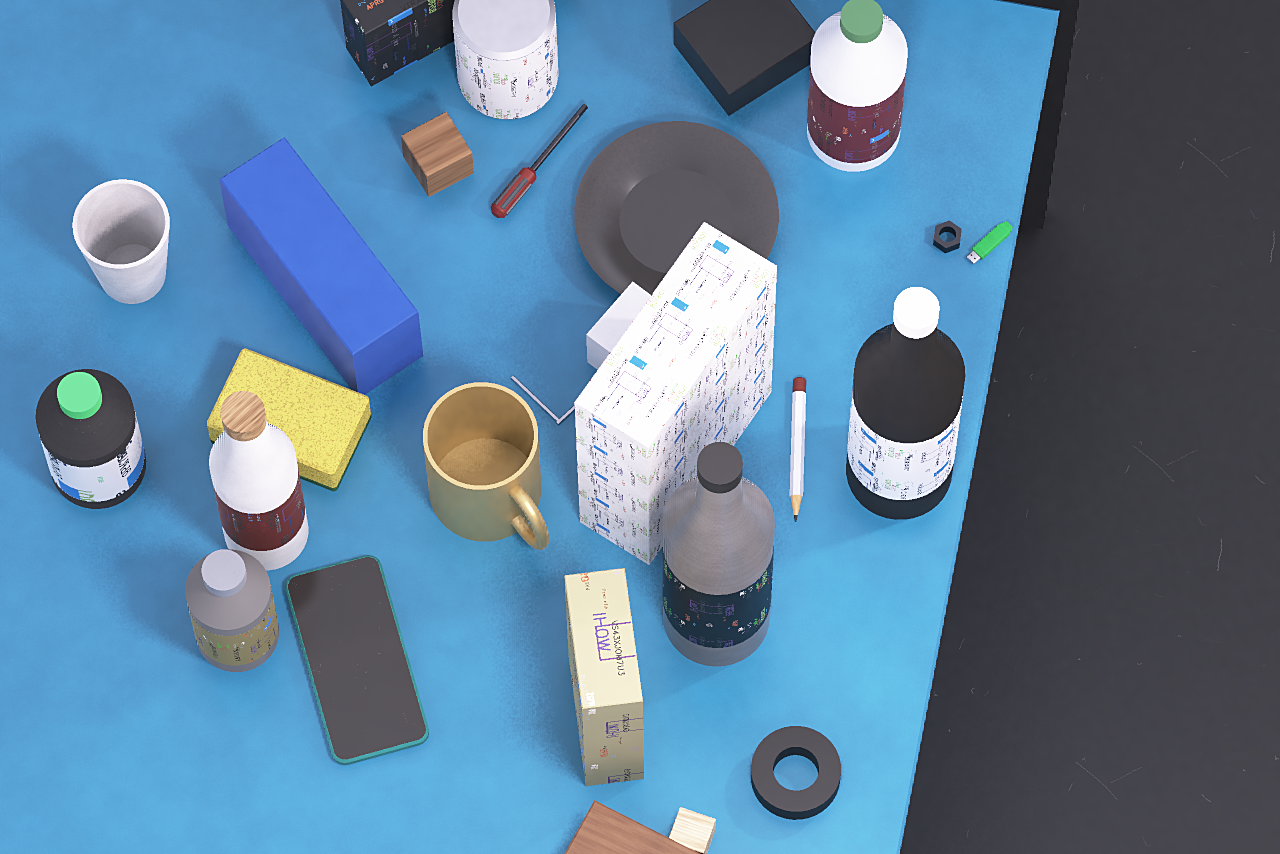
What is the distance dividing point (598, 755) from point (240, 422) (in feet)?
1.123

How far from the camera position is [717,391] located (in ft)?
12.360

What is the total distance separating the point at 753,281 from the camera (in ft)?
12.177

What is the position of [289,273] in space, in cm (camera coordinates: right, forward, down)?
(-24.8, 388.1, -10.9)

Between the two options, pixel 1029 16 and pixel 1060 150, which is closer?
pixel 1029 16

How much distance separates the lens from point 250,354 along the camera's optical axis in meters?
3.906

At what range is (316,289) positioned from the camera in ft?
12.701

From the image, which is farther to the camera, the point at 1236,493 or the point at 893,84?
the point at 1236,493

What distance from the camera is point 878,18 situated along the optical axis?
3831 millimetres

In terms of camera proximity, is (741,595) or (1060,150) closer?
(741,595)

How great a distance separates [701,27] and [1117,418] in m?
0.791

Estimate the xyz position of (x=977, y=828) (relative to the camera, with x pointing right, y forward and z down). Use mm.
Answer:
(278, 4508, 330)

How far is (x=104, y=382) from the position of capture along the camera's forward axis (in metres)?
3.819

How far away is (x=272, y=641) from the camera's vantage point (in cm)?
384.5

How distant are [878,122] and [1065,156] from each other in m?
0.829

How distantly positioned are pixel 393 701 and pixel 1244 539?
1.024 m

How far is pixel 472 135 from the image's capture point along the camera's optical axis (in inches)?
157.78
